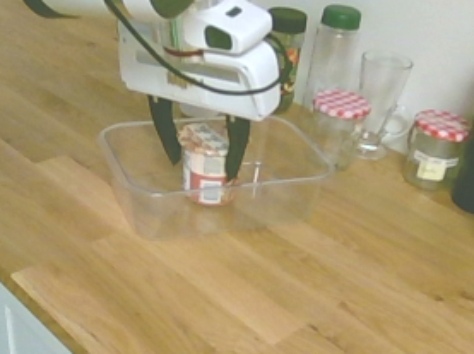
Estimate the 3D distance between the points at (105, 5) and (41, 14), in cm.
8.0
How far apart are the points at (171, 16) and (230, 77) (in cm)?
13.0
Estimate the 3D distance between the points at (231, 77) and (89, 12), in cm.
16.8
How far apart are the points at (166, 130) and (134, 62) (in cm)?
9.0
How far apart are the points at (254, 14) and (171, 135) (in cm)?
19.4
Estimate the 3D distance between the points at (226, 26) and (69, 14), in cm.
15.0
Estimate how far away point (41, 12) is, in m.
0.631
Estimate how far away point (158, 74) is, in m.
0.762
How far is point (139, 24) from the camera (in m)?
0.749
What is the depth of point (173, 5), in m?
0.580
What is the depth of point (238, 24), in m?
0.662
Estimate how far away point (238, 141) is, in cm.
76.6
